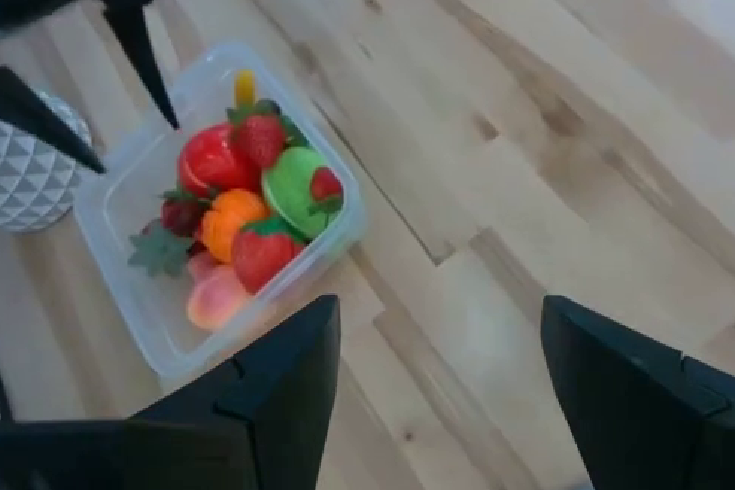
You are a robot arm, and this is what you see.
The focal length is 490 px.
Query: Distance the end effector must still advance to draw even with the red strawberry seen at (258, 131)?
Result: 0.215 m
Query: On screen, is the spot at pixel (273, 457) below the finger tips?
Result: yes
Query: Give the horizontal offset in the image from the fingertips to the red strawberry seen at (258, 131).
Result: 0.106 m left
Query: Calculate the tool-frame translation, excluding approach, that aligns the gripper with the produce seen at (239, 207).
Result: 0.120 m left / 0.039 m down
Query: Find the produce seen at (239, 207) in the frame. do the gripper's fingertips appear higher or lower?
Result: lower
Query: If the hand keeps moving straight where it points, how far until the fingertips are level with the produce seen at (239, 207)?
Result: 0.202 m
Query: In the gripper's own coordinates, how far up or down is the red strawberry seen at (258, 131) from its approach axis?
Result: 0.007 m up
